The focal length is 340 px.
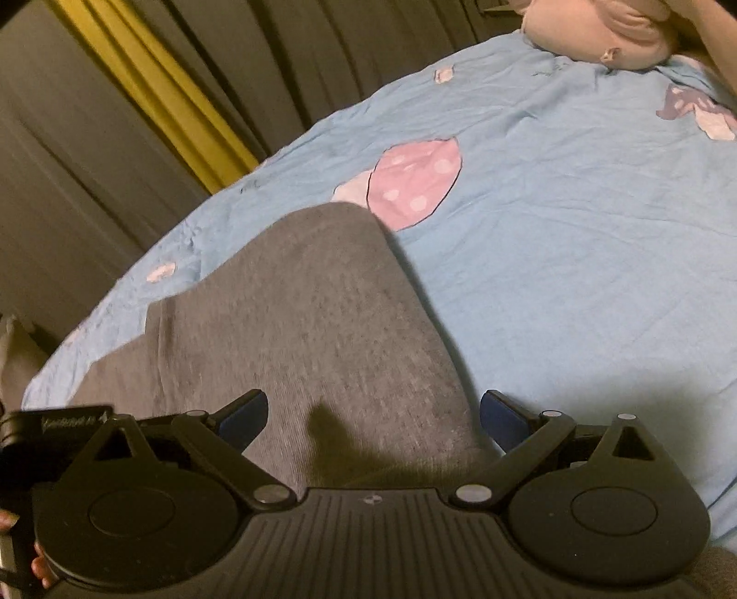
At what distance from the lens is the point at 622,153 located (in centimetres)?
20.7

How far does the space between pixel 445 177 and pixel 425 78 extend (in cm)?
30.6

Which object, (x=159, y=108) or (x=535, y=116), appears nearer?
(x=535, y=116)

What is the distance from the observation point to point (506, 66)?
14.43 inches

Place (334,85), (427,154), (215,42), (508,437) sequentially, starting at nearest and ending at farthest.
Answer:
(508,437)
(427,154)
(215,42)
(334,85)

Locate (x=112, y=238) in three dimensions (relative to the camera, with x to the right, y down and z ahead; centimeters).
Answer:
(-108.6, -32.0, 109.7)

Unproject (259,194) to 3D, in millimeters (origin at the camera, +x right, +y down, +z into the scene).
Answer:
(-162, -171, 445)

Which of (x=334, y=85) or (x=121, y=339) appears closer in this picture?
(x=121, y=339)

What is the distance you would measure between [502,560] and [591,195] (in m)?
0.247

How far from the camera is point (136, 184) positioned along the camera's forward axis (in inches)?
39.38

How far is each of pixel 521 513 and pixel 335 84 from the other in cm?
131.0

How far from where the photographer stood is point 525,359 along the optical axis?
0.173 m

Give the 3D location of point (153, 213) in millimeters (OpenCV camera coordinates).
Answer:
(-861, -397, 1098)

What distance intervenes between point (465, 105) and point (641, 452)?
394 mm

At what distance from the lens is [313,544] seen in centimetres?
4.5

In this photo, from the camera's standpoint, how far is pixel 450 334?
0.203m

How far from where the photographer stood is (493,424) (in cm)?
11.9

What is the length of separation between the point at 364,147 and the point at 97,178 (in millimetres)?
1223

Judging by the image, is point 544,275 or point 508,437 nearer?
point 508,437

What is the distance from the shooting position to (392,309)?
0.186m

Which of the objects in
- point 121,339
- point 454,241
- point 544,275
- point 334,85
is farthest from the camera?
point 334,85

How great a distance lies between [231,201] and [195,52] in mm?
842

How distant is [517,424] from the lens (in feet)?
0.335
